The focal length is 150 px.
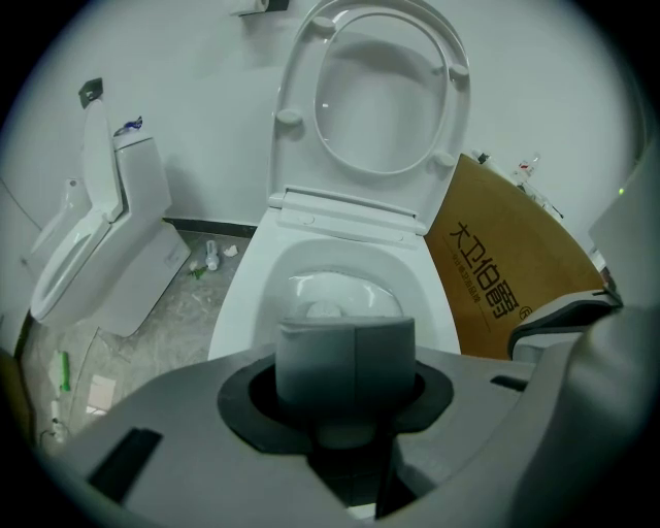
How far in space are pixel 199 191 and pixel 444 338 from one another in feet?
3.49

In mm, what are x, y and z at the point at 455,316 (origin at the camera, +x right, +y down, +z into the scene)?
(414, 180, 424)

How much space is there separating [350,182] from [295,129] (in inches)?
5.69

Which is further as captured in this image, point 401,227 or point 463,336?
point 463,336

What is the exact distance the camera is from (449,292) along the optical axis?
1.545 ft

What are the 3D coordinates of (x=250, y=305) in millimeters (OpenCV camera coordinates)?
(-105, 56, 184)

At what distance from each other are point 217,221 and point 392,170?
0.91 metres

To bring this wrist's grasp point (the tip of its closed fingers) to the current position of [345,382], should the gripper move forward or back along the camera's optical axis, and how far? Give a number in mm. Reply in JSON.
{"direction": "back", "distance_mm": 49}

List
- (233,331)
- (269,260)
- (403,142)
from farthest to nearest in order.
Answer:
(403,142) → (269,260) → (233,331)

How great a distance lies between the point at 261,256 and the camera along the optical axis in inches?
9.42

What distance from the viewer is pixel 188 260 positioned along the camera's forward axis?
2.187ft

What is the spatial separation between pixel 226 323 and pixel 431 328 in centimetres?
29.0

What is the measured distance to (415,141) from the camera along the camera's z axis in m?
0.26

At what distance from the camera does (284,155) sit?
0.851 feet

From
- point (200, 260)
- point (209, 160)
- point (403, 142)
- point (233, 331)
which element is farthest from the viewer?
point (200, 260)

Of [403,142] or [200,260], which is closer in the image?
[403,142]

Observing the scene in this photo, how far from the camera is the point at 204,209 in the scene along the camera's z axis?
0.70 meters

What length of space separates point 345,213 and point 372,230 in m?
0.07

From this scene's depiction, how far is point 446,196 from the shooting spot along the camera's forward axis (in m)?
0.53

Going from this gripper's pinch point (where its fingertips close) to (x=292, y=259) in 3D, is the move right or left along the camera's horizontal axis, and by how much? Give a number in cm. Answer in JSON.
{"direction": "left", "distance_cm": 8.1}

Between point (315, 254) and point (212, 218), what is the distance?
0.80 metres

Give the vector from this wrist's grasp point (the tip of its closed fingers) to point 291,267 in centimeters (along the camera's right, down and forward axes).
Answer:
(-8.6, -4.3, 18.7)

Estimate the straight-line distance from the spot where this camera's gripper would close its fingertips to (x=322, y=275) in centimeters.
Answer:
28.2

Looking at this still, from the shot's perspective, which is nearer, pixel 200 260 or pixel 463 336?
pixel 463 336

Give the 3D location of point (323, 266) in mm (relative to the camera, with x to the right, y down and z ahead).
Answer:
(-19, 10, 365)

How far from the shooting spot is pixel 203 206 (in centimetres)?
68.5

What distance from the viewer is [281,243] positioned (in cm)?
26.7
